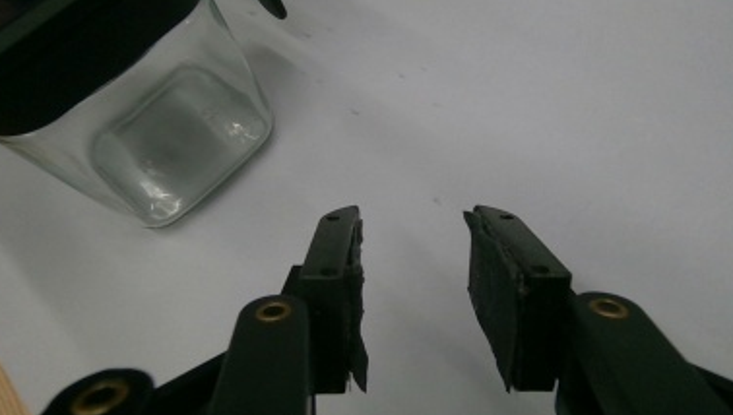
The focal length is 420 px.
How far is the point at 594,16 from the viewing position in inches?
7.34

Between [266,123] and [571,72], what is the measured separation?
132 mm

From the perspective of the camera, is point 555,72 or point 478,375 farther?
point 555,72

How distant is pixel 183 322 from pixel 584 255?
143 millimetres

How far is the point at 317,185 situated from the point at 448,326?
0.242 ft

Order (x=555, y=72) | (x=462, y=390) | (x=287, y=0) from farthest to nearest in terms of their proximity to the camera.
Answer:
(x=287, y=0) → (x=555, y=72) → (x=462, y=390)

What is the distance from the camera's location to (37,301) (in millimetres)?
163

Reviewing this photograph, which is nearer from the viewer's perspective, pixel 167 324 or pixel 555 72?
pixel 167 324

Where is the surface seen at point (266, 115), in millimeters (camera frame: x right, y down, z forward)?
(-43, -40, 185)

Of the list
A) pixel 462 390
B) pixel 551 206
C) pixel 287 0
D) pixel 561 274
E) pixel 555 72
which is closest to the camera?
pixel 561 274

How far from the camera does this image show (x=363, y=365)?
136 mm

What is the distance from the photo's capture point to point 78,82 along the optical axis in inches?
4.29

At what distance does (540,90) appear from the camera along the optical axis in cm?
17.4

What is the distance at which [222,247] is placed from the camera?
163 mm

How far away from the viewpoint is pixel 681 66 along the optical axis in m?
0.170

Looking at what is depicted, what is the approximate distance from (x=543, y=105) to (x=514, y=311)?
125mm

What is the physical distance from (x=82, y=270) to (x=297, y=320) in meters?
0.140

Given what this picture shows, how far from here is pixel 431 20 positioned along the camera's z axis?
198 millimetres

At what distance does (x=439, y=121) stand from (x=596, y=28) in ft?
0.280

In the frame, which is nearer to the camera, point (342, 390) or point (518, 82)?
point (342, 390)

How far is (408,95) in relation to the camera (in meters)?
0.181

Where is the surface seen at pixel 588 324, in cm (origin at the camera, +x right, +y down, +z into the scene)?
(3.4, 1.8, 6.3)

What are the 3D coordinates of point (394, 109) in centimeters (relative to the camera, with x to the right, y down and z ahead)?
(1.2, -4.2, 17.9)
